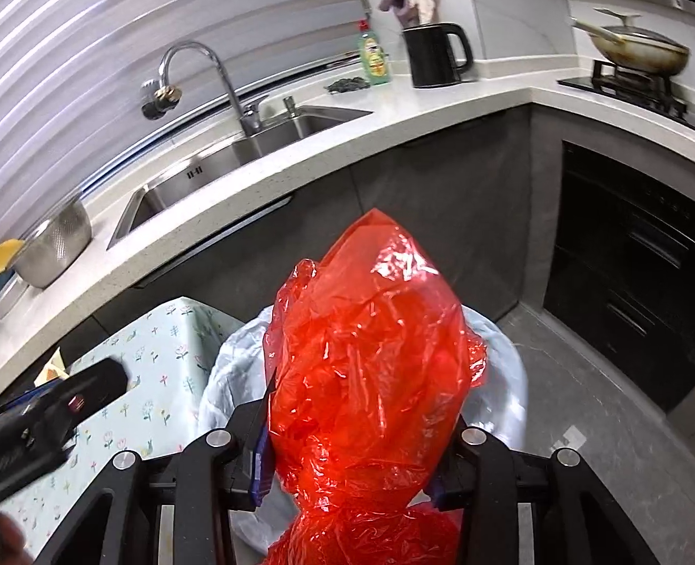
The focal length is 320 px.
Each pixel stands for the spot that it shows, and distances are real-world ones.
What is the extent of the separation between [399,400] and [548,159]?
0.841 m

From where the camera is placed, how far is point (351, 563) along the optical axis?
0.207ft

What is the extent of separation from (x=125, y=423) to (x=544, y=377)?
3.511 feet

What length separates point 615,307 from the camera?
66.4cm

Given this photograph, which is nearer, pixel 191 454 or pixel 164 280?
pixel 191 454

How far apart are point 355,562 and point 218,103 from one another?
109.6 cm

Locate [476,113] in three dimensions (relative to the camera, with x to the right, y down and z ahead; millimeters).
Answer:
(257, -339, 554)

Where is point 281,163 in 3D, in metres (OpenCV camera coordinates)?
(-0.101, -0.184, 0.475)

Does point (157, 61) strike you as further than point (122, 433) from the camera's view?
Yes

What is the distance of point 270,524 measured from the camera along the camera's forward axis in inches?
6.71

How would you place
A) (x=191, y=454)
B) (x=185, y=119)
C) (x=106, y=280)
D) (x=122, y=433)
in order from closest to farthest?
(x=191, y=454) → (x=122, y=433) → (x=106, y=280) → (x=185, y=119)

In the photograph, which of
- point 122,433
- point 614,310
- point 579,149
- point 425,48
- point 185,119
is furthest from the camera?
point 185,119

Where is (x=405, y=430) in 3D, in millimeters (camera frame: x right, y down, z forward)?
(13, 34, 69)

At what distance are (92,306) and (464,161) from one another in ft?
2.433

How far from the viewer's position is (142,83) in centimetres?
70.3

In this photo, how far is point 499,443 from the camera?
71 mm

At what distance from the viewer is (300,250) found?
1.821ft

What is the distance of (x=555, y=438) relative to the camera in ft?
2.370

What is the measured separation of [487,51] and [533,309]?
33.70 inches

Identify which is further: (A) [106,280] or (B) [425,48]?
(B) [425,48]

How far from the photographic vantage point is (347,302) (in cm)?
8.3

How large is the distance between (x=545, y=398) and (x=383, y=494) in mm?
1008

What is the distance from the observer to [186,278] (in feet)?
1.560
